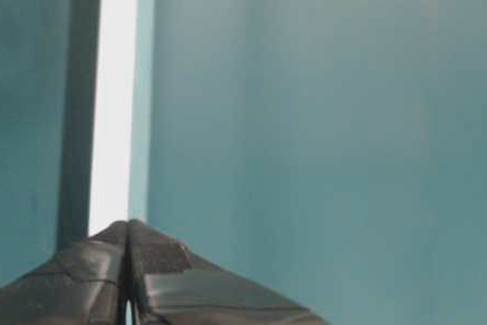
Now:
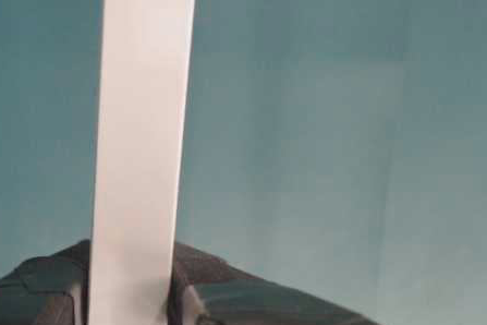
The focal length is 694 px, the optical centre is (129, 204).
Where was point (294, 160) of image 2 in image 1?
[300, 222]
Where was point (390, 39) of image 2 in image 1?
[408, 68]
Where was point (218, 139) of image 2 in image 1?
[194, 192]
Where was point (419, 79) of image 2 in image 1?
[452, 116]
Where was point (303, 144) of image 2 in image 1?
[310, 200]
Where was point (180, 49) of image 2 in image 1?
moved
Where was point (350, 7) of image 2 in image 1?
[354, 28]
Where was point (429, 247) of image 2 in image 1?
out of view
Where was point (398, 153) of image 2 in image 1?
[438, 212]
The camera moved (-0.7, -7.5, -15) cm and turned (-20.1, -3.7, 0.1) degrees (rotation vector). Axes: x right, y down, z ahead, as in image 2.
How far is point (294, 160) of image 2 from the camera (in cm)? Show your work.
In image 1: (300, 222)
Lens distortion: small
Without the rotation = (300, 222) rotated by (20.1, 3.7, -0.1) degrees = (360, -32)
Shift in y = -32 − 160 = -192 px
Pixels from centre = -32 − 204 = -236 px
Depth = (focal length × move down − pixels from centre × move ahead) / shift = (694 × (-7.5) − (-236) × (-15)) / (-192) = (-5205 − 3540) / (-192) = -8745 / (-192) = 45.5 cm
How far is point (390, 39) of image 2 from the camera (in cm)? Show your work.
In image 1: (408, 68)
Lens distortion: small
Without the rotation = (408, 68) rotated by (20.1, 3.7, -0.1) degrees = (508, -226)
Shift in y = -226 − 39 = -265 px
Pixels from centre = -226 − 204 = -430 px
Depth = (focal length × move down − pixels from centre × move ahead) / shift = (694 × (-7.5) − (-430) × (-15)) / (-265) = (-5205 − 6450) / (-265) = -11655 / (-265) = 44.0 cm
